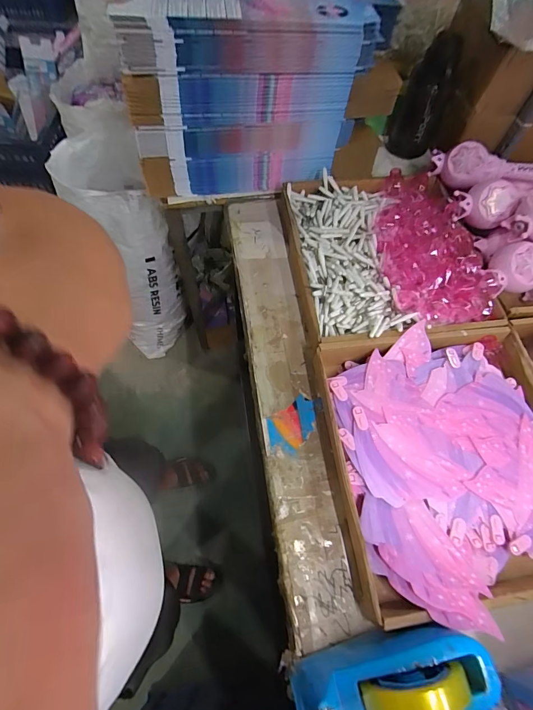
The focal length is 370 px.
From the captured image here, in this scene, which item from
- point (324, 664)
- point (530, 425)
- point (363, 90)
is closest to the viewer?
point (324, 664)

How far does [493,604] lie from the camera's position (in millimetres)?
453

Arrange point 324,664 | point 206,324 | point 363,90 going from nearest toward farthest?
point 324,664
point 363,90
point 206,324

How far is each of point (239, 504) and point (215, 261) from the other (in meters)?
0.789

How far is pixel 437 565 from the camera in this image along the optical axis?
1.524 ft

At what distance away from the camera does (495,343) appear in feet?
2.091

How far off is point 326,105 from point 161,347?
981 mm

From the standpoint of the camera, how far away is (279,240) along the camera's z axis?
0.770 m

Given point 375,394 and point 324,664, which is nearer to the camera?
point 324,664

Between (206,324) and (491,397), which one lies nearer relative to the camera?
(491,397)

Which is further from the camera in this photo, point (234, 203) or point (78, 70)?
point (78, 70)

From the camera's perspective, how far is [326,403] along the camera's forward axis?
55.6 cm

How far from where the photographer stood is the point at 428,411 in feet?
1.851

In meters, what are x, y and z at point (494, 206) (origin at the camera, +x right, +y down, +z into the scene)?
(0.429, -0.279, 0.693)

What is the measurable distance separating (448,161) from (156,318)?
96.2cm

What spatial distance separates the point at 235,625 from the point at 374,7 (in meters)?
1.470

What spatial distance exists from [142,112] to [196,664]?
50.83 inches

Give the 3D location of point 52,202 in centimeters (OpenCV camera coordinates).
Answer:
(-13.2, -9.4, 22.7)

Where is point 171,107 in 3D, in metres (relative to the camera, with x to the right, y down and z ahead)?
(-0.167, -0.437, 0.649)

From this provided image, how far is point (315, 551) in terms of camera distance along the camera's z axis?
505mm

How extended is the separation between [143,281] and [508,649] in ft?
3.749

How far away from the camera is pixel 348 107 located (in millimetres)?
706

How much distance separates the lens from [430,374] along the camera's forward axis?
59.4 cm
